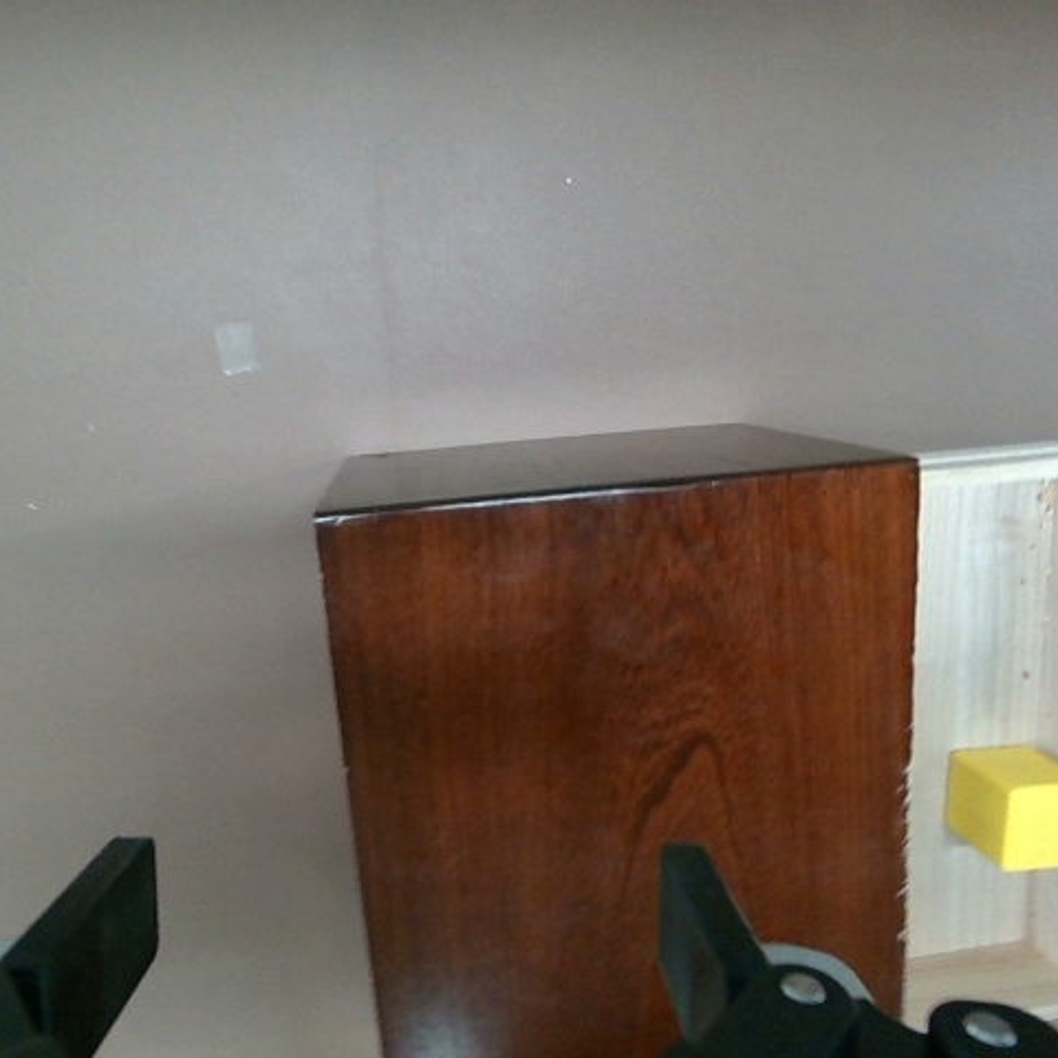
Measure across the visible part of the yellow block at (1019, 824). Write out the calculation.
Real size ≈ 7.1 cm
Edge pixels: (1019, 746), (1019, 871)
Size in the image = 871 - 746 = 125 px
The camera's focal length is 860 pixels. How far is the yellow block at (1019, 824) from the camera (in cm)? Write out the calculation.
Depth = focal length · real size / size in the image = 860 · 7.1 / 125 = 48.8 cm
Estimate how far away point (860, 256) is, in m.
0.55
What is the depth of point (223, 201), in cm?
51.5
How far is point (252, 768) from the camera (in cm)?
58.7
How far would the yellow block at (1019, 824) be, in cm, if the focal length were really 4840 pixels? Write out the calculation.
Depth = focal length · real size / size in the image = 4840 · 7.1 / 125 = 274.9 cm
